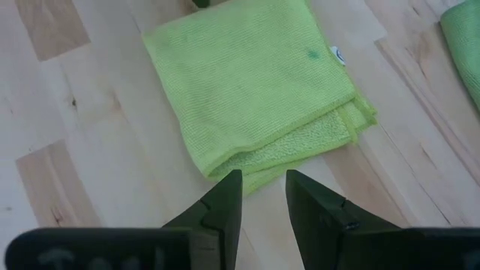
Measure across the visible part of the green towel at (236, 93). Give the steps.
Real size ~ 15.1 cm
Opposite edges: (179, 122), (329, 48)
Apparent size = sqrt((329 - 179)**2 + (122 - 48)**2) = 167 px
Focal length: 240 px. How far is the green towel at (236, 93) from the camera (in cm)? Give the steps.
Depth = focal length * real size / apparent size = 240 * 15.1 / 167 = 21.7 cm
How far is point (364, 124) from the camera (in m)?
0.20
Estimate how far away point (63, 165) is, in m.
0.19
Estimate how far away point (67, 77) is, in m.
0.21
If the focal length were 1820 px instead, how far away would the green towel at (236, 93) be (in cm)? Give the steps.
Depth = focal length * real size / apparent size = 1820 * 15.1 / 167 = 164.6 cm
